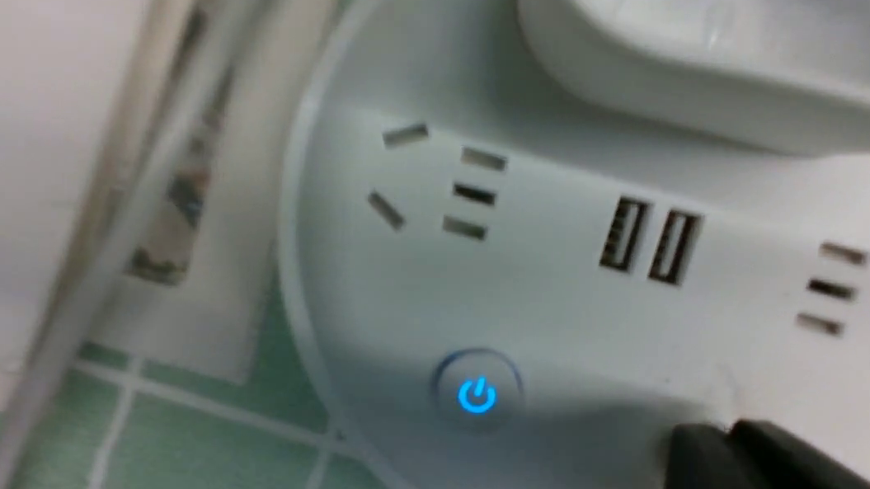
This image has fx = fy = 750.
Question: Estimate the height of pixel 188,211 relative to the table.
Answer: Its height is 0.0 cm.

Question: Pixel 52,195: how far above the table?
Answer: Its height is 3.2 cm.

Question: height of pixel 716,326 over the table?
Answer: It's 2.7 cm up.

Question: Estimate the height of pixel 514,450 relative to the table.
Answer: It's 2.8 cm up.

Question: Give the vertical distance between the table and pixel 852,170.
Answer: Its height is 2.5 cm.

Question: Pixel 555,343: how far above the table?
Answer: Its height is 2.8 cm.

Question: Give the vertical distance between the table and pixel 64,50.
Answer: It's 3.0 cm up.

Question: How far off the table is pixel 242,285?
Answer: Its height is 0.0 cm.

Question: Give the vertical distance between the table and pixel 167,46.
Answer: Its height is 2.4 cm.

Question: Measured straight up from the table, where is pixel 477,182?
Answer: It's 2.6 cm up.

